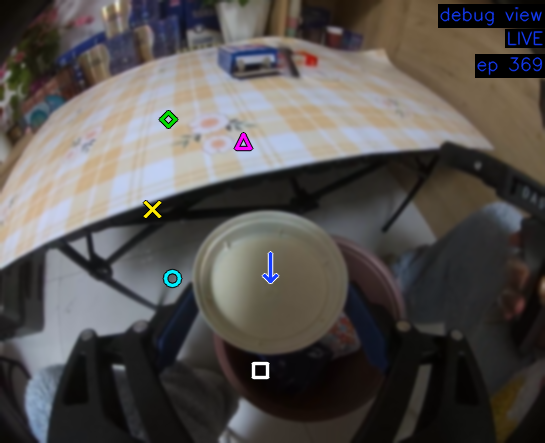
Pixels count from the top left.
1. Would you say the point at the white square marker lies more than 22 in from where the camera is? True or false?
false
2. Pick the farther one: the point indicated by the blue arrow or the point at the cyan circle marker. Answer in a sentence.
Between the point at the cyan circle marker and the point indicated by the blue arrow, the one that lies farther from the camera is the point at the cyan circle marker.
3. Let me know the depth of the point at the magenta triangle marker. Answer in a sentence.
By my estimate, the point at the magenta triangle marker is 6.4 in from the camera.
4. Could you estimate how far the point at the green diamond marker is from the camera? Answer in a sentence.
Seen from the camera, the point at the green diamond marker lies at a depth of 7.1 in.
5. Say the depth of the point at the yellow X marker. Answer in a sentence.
The depth of the point at the yellow X marker is 5.1 in.
